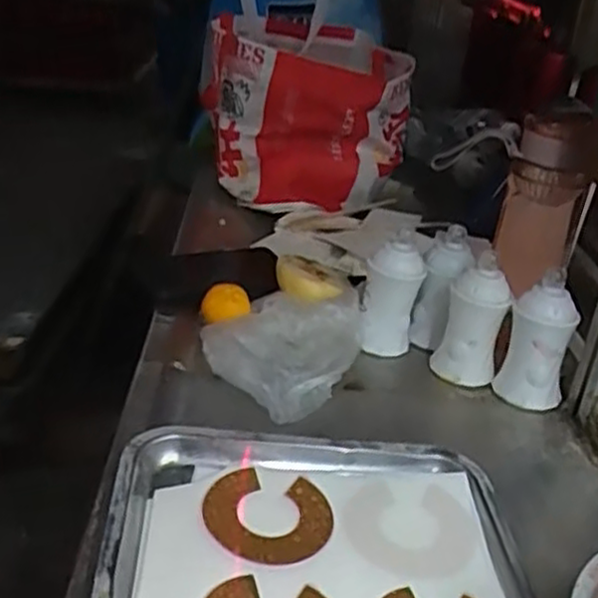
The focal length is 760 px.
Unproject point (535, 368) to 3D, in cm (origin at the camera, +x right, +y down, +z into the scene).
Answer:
(20.3, 6.0, 64.7)

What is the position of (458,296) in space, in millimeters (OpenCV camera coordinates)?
(141, -3, 666)

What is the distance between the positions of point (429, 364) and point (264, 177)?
37.8 cm

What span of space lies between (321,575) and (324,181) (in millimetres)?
637

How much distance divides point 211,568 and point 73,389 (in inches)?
41.47

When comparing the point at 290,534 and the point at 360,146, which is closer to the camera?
the point at 290,534

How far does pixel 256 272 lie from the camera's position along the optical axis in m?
0.90

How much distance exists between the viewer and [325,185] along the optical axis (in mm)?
1008

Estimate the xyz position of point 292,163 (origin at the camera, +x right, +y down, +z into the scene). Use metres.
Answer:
(-0.009, -0.174, 0.971)

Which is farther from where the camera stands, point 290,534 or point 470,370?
point 470,370

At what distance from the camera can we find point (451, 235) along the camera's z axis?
0.71 meters

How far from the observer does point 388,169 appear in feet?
3.33

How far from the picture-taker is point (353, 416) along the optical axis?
2.020 ft

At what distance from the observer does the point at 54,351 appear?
1.40 meters

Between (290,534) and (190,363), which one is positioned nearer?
(290,534)

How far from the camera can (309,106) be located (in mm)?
932

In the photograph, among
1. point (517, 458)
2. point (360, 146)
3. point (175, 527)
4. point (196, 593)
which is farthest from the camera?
point (360, 146)

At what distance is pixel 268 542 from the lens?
1.552 ft

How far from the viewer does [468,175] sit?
123.3 centimetres

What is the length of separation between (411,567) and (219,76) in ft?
2.42

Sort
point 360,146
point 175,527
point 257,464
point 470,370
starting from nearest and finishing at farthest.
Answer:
1. point 175,527
2. point 257,464
3. point 470,370
4. point 360,146

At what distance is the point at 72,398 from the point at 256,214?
67.6 cm

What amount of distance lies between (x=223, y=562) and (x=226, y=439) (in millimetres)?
103
